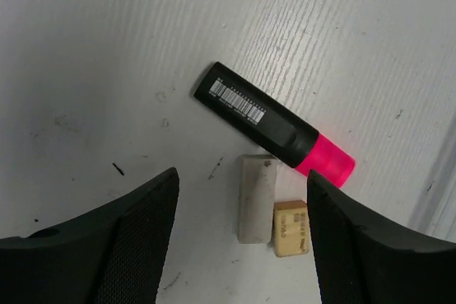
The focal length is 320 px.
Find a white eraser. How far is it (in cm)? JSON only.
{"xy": [257, 197], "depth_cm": 19.6}
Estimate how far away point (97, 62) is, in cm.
17.2
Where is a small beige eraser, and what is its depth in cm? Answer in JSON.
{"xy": [290, 226], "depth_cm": 20.1}
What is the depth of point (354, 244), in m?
0.078
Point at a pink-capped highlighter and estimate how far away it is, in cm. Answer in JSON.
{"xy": [267, 123], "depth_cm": 18.2}
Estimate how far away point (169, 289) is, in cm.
20.6
